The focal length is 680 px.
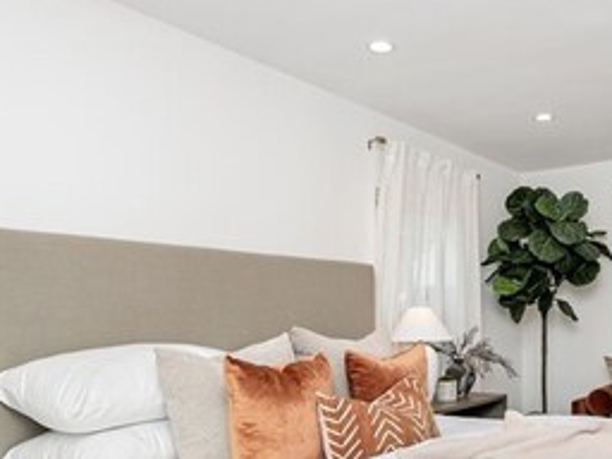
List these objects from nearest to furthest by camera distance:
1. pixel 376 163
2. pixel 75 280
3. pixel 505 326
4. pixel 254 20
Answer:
pixel 75 280, pixel 254 20, pixel 376 163, pixel 505 326

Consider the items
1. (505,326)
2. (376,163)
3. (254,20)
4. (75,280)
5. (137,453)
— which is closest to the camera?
(137,453)

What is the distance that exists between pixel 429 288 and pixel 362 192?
0.80m

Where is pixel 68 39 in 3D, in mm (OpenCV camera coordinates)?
(-809, -666, 2901)

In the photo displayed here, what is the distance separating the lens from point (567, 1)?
104 inches

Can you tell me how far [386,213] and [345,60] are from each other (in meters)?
0.95

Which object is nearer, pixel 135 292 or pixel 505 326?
pixel 135 292

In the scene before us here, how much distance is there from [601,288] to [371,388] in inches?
121

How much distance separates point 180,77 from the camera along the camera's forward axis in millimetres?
3222

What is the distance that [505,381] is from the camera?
5000 mm

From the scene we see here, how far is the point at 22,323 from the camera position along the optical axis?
2.48 meters

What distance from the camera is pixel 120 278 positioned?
2.76 m

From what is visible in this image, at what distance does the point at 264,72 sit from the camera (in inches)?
141

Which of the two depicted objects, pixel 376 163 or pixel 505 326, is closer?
pixel 376 163

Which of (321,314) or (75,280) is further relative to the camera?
(321,314)

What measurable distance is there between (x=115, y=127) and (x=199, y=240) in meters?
0.54

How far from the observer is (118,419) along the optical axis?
2.22 m

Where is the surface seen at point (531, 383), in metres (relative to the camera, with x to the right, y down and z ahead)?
(1.85, 1.27, 5.28)

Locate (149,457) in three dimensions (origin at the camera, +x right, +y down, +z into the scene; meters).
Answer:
(-0.46, 0.71, 2.21)

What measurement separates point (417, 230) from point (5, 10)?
2.35 m

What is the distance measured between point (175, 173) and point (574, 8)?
1.78 m

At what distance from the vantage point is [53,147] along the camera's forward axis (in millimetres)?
2798

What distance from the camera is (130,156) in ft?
9.86
